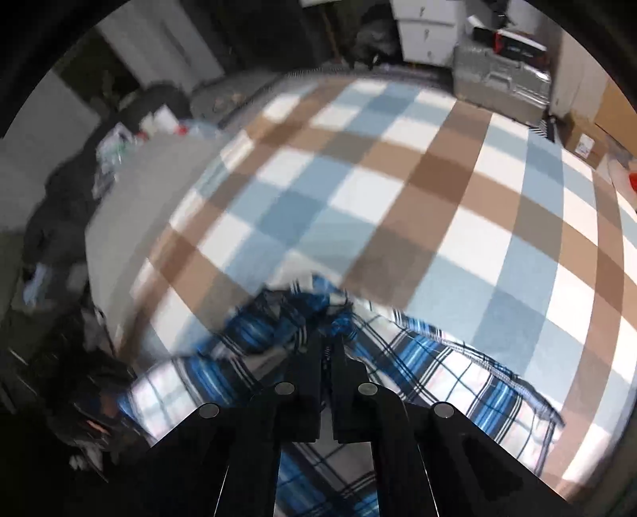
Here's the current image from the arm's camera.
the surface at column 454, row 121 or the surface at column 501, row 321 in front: the surface at column 501, row 321
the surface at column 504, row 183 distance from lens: 18.9 cm
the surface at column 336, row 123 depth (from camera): 27.8 cm
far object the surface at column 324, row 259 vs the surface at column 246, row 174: the surface at column 246, row 174
